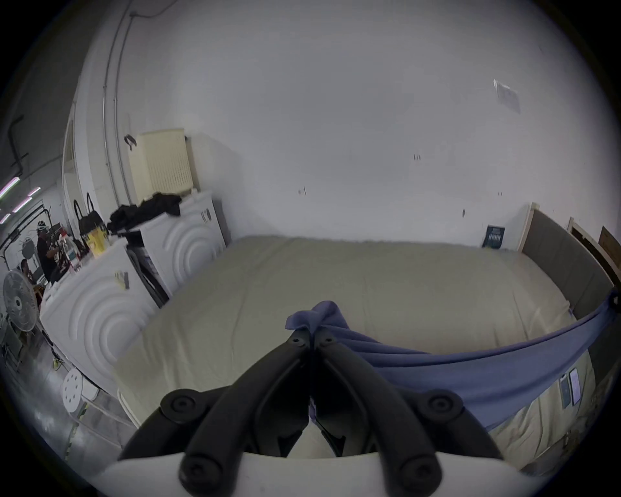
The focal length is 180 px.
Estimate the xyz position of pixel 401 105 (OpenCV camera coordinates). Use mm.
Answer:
(454, -722, 662)

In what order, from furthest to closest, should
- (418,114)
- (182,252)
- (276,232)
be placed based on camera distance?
1. (276,232)
2. (182,252)
3. (418,114)

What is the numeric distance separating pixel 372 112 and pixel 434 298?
898mm

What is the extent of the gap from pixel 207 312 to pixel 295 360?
69.1cm

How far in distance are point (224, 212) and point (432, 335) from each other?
4.628 feet

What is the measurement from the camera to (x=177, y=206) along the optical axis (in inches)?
31.28

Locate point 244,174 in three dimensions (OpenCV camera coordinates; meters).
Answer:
(-0.425, -0.478, 1.074)

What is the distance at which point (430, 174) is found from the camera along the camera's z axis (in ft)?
2.627

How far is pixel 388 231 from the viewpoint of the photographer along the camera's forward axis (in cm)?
102.8

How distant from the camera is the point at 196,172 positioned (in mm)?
1142

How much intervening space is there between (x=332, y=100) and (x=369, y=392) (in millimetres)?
1072

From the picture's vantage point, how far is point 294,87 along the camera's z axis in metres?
0.734

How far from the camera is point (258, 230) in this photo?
4.145ft

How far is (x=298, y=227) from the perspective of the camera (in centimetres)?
117.3

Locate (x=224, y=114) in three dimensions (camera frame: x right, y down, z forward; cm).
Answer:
(-54.8, -86.1, 88.0)

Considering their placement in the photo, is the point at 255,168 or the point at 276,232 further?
the point at 276,232

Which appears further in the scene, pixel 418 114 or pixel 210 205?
pixel 210 205

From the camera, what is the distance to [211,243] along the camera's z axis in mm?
1095

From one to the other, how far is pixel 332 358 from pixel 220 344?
576mm

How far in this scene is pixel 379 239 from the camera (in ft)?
3.519

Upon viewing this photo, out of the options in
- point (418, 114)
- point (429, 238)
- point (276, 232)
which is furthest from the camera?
point (276, 232)

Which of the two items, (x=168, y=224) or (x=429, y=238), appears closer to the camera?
(x=168, y=224)

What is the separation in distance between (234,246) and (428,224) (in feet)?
3.845
